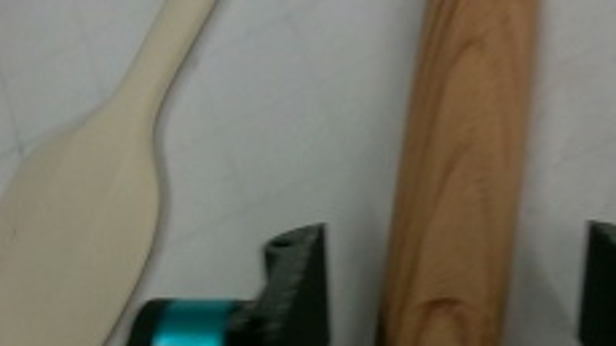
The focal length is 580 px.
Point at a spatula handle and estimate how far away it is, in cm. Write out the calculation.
Pixel: (462, 162)
Edges: (403, 159), (520, 175)
Size in the image = √((520 − 403)² + (175 − 159)²) = 118 px
Physical size ≈ 2.1 cm
Distance from the camera = focal length × physical size ÷ size in the image = 580 × 2.1 ÷ 118 = 10.3 cm
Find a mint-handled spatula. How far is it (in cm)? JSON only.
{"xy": [38, 296], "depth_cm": 12.8}
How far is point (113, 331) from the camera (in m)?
0.124
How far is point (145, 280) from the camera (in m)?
0.126
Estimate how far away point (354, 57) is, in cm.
12.9
